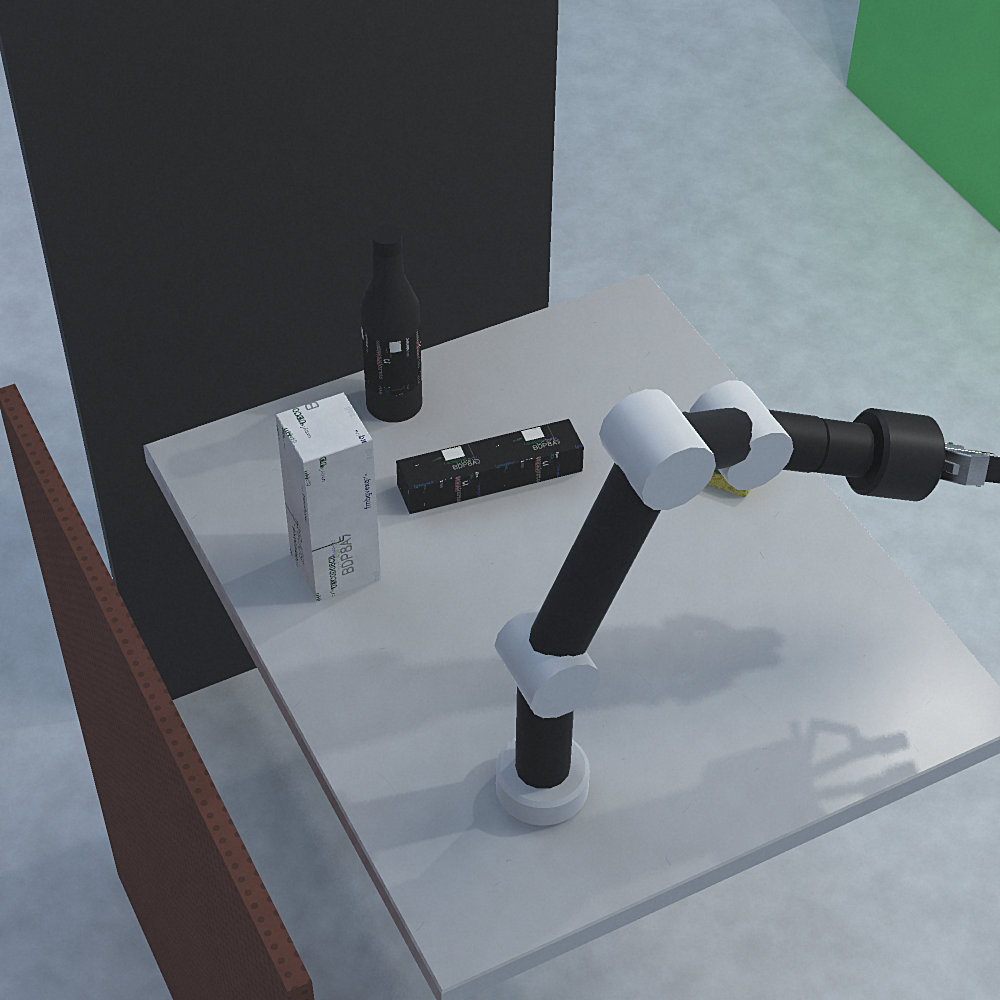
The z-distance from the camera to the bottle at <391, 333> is 199 cm.
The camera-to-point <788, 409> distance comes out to 317 cm.
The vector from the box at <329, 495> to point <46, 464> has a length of 28 cm.
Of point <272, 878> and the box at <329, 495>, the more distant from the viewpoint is point <272, 878>.
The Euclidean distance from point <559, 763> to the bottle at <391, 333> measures 51 cm.
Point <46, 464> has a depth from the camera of 186 cm.
